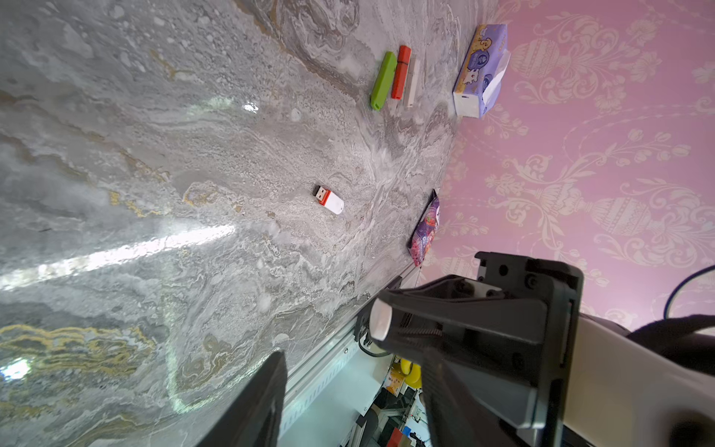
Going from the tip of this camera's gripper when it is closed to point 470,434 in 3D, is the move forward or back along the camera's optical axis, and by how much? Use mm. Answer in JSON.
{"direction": "back", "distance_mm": 37}

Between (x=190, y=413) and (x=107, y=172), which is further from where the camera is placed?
(x=190, y=413)

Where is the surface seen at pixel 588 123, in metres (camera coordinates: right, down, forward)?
(0.532, -0.204, 0.567)

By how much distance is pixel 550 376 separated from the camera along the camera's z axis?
0.126 m

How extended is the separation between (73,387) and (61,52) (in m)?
0.165

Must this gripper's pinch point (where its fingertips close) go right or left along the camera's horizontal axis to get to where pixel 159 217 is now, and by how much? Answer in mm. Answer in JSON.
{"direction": "left", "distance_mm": 117}

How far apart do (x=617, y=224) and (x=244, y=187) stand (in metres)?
0.785

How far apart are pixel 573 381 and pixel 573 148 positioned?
2.146 feet

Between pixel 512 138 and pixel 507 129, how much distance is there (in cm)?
2.8

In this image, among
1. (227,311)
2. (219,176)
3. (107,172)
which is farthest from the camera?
(227,311)

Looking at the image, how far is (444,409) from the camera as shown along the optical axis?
0.074 m

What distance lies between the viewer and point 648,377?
0.341 feet

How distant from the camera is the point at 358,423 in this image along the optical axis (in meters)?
0.807

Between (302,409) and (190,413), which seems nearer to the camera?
(190,413)

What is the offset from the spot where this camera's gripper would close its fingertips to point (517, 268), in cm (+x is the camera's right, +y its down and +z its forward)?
(10.1, -2.2, 6.0)

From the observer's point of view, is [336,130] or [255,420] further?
[336,130]

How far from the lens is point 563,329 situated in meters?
0.129

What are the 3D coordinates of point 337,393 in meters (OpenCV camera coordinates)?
(-0.037, 0.356, 0.547)

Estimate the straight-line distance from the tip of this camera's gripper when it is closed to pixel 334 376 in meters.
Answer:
0.467

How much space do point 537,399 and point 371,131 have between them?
10.85 inches

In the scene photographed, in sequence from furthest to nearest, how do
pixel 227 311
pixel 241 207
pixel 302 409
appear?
pixel 302 409 > pixel 227 311 > pixel 241 207

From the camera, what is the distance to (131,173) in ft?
0.434

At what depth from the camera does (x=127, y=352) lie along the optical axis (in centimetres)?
16.1

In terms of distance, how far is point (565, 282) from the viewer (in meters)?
0.139

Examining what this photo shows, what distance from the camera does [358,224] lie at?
36.7cm

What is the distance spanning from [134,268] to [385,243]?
39.3 cm

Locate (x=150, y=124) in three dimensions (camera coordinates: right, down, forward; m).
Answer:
(-0.108, -0.047, 0.132)
